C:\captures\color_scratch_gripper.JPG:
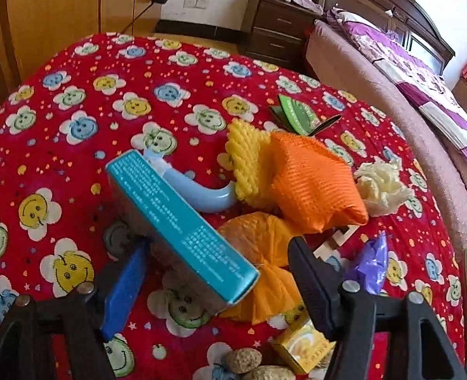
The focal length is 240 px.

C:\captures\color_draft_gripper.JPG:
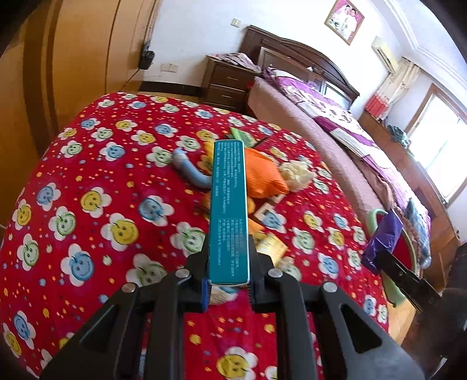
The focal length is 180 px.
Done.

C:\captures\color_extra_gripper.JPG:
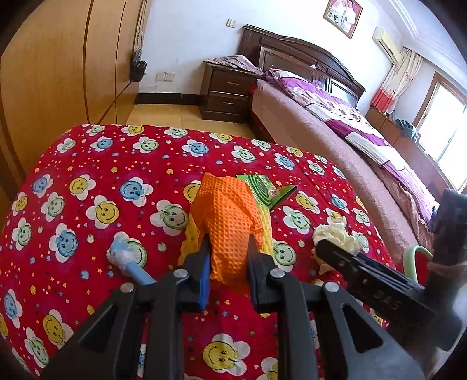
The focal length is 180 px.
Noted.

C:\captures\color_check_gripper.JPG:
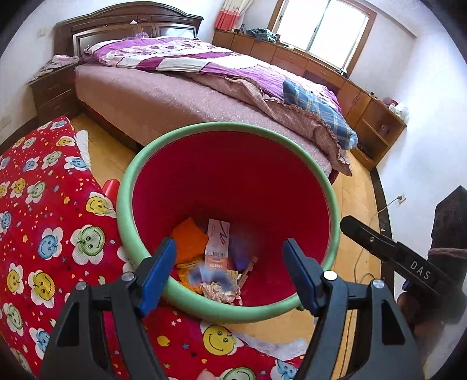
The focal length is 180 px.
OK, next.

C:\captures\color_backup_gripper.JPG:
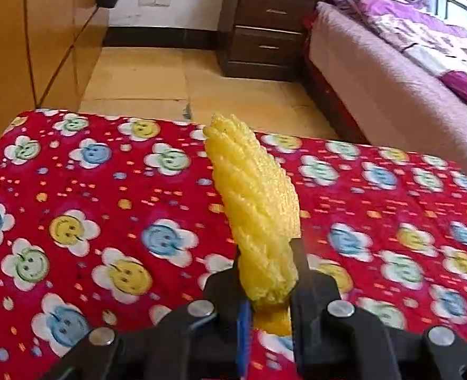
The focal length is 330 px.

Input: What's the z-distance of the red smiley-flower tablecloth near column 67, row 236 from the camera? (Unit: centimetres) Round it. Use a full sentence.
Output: The distance from the camera to the red smiley-flower tablecloth near column 67, row 236 is 22 centimetres.
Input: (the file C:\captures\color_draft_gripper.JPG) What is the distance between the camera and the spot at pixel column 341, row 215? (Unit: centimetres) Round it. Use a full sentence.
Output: The distance between the lens and the spot at pixel column 341, row 215 is 29 centimetres.
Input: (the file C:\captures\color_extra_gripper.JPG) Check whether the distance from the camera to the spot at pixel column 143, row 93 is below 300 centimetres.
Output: Yes
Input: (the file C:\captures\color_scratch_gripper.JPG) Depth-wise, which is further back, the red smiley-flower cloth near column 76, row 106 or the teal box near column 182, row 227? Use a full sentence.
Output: Of the red smiley-flower cloth near column 76, row 106 and the teal box near column 182, row 227, the more distant from the viewpoint is the red smiley-flower cloth.
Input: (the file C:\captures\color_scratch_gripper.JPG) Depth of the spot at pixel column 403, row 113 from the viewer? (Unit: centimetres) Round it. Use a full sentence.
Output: The spot at pixel column 403, row 113 is at a depth of 74 centimetres.
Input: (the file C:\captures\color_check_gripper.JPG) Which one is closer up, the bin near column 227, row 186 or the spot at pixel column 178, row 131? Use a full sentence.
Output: From the camera's viewpoint, the closer of the bin near column 227, row 186 and the spot at pixel column 178, row 131 is the spot at pixel column 178, row 131.
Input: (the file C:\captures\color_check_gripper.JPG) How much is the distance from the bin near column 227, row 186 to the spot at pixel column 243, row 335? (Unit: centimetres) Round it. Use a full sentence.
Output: In the real scene, the bin near column 227, row 186 and the spot at pixel column 243, row 335 are separated by 27 centimetres, point to point.
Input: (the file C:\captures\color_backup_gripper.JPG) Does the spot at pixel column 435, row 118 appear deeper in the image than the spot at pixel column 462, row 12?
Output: No
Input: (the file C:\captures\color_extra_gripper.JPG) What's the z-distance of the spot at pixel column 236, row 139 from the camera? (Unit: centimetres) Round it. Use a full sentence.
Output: Seen from the camera, the spot at pixel column 236, row 139 lies at a depth of 29 centimetres.
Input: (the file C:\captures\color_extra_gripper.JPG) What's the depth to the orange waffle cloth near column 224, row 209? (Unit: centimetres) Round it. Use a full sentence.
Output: The photo places the orange waffle cloth near column 224, row 209 at a depth of 11 centimetres.
